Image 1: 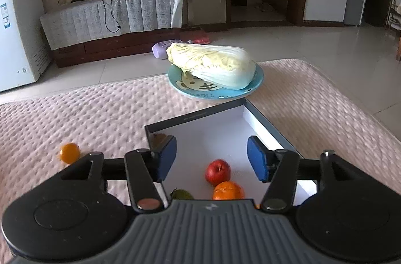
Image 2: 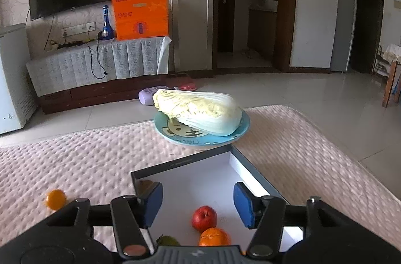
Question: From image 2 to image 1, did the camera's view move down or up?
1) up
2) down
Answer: 2

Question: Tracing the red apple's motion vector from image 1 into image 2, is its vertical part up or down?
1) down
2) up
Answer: 1

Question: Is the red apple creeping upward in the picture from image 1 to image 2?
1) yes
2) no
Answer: 2

